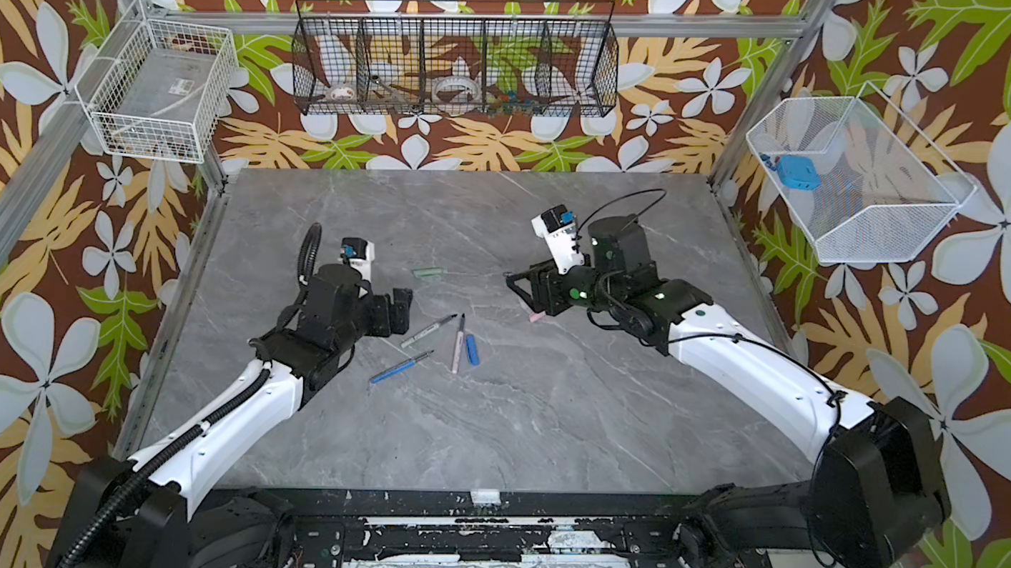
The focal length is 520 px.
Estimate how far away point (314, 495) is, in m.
0.822
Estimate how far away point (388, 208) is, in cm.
118.5
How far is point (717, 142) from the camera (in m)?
1.195
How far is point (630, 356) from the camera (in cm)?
95.3
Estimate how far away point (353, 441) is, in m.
0.857
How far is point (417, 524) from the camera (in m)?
0.784
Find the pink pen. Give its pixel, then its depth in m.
(457, 360), 0.940 m
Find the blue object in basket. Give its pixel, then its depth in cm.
(795, 172), 87.0 cm
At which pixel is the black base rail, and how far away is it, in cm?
(340, 534), 76.7 cm
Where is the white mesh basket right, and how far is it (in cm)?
(854, 171), 84.9 cm
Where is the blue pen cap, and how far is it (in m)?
(471, 342), 0.963 m
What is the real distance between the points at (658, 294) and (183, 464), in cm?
51.6
